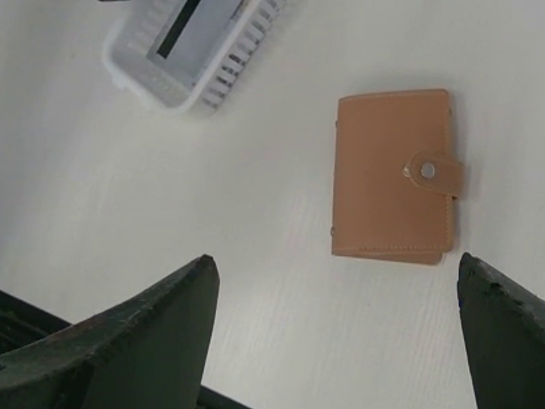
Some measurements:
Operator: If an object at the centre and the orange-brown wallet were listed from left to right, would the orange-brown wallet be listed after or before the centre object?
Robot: After.
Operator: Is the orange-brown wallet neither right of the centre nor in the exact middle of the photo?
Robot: No.
